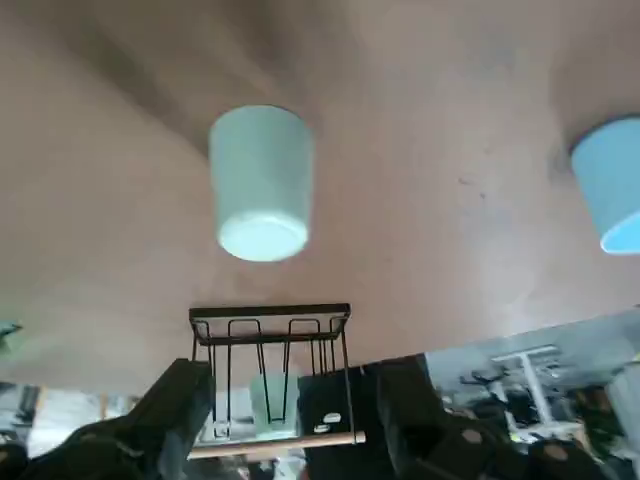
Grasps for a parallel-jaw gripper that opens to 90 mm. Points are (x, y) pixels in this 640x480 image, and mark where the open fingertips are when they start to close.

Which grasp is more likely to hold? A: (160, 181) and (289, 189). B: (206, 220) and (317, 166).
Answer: B

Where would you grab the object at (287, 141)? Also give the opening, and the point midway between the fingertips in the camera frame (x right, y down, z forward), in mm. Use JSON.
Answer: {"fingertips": [[197, 198], [324, 197]], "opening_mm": 80, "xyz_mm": [-39, -30, 248]}

